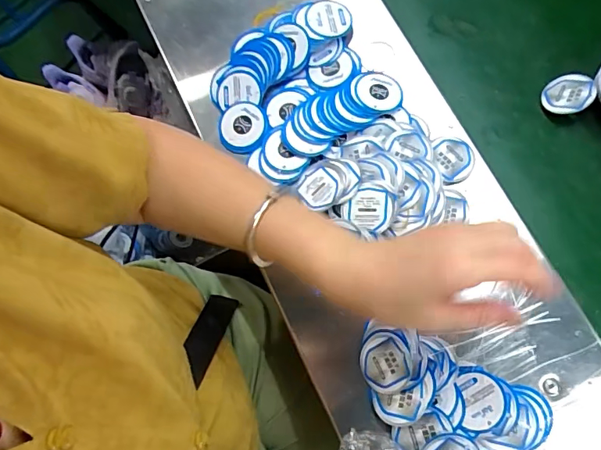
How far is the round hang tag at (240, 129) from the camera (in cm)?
46.8
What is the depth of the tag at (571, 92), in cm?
47.3
